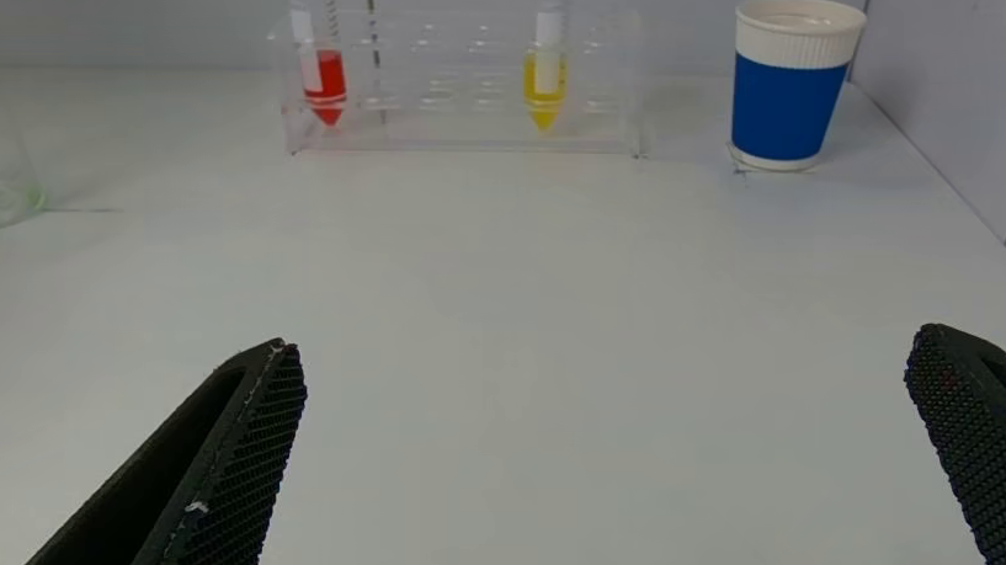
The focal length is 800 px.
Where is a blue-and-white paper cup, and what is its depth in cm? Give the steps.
Position in the image: (798, 33)
Opposite edges: (733, 81), (840, 86)
Apparent size = √((840 - 733)² + (86 - 81)²) = 107 px
Actual size ≈ 6.4 cm
Distance = focal length · actual size / apparent size = 800 · 6.4 / 107 = 47.9 cm
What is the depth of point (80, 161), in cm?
51.7
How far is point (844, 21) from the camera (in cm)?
48.7
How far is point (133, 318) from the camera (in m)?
0.377
